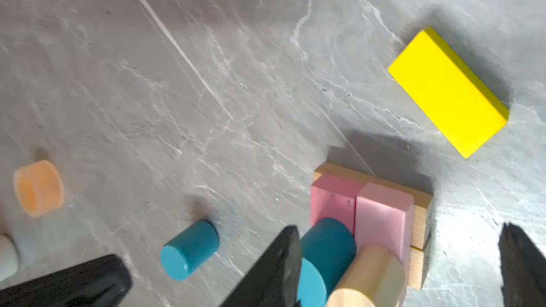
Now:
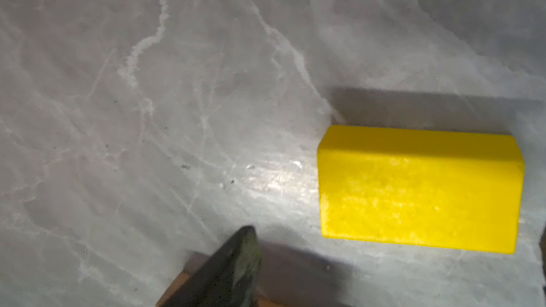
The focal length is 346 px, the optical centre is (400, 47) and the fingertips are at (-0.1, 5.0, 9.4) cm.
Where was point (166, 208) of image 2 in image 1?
[315, 118]
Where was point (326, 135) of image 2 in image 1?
[395, 54]
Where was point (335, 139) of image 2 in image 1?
[402, 52]
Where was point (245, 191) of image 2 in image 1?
[355, 100]
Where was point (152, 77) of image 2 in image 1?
[305, 39]
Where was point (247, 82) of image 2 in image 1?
[352, 31]
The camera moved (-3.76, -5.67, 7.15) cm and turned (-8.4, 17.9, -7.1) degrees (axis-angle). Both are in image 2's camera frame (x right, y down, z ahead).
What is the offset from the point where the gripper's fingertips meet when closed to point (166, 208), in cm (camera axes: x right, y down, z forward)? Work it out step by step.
Match in image 1: (315, 118)
Lens distortion: small
With the camera's turn undone = (315, 118) rotated by (8.4, -17.9, 7.1) degrees = (183, 53)
Shift in y = 53 − 208 = -155 px
Pixels from centre = 53 − 47 = 6 px
Depth = (focal length × move down − pixels from centre × move ahead) ÷ shift = (346 × (-5.67) − 6 × 7.15) ÷ (-155) = (-1961.82 − 42.9) ÷ (-155) = -2004.72 ÷ (-155) = 12.9 cm
Right of the camera ≈ -8.8 cm
Down from the camera ≈ 5.6 cm
From the fingertips = (right, down, depth) − fingertips = (-8.8, 5.6, 12.9) − (-0.1, 5.0, 9.4) = (-8.7, 0.6, 3.5) cm
If I closed now, would that point be between the fingertips? no
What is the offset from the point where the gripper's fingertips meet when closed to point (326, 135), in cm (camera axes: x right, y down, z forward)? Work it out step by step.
Match in image 1: (395, 54)
Lens distortion: small
With the camera's turn undone = (395, 54) rotated by (8.4, -17.9, 7.1) degrees = (285, -6)
Shift in y = -6 − 135 = -141 px
Pixels from centre = -6 − 47 = -53 px
Depth = (focal length × move down − pixels from centre × move ahead) ÷ shift = (346 × (-5.67) − (-53) × 7.15) ÷ (-141) = (-1961.82 − (-378.95)) ÷ (-141) = -1582.87 ÷ (-141) = 11.2 cm
Right of the camera = (x − centre x) × depth ÷ focal length = (326 − 400) × 11.2 ÷ 346 = -2.4 cm
Down from the camera = (y − centre y) × depth ÷ focal length = (135 − 47) × 11.2 ÷ 346 = 2.8 cm
From the fingertips = (right, down, depth) − fingertips = (-2.4, 2.8, 11.2) − (-0.1, 5.0, 9.4) = (-2.3, -2.2, 1.8) cm
If I closed now, would that point be between the fingertips? no
